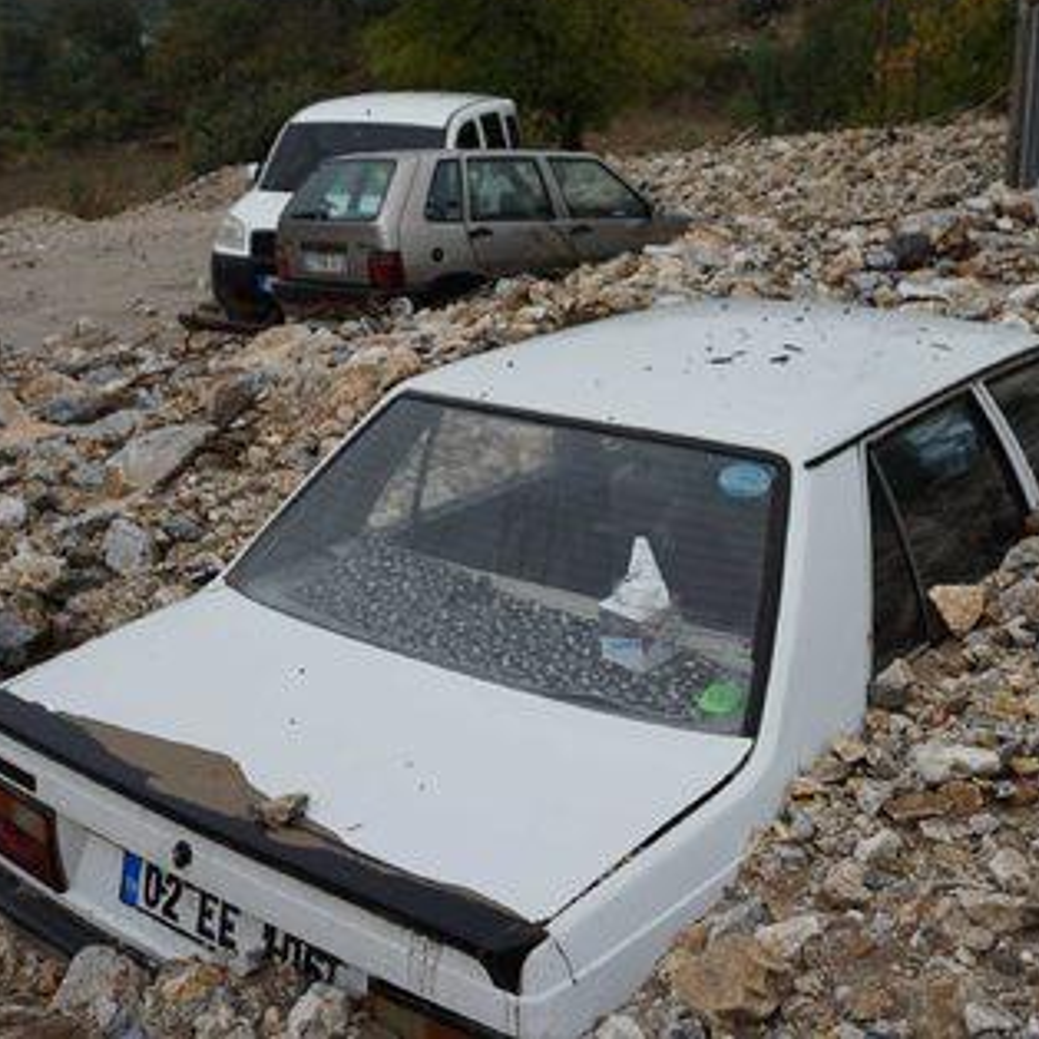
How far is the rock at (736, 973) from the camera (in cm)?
225.0
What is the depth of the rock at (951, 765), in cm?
284.6
